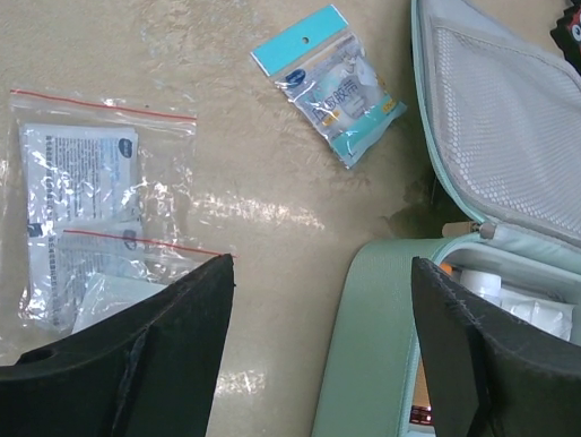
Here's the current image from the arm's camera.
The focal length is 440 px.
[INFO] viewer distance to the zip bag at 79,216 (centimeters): 22
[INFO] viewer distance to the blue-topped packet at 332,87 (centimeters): 30
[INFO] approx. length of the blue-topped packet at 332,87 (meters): 0.10
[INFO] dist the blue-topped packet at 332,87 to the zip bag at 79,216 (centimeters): 17
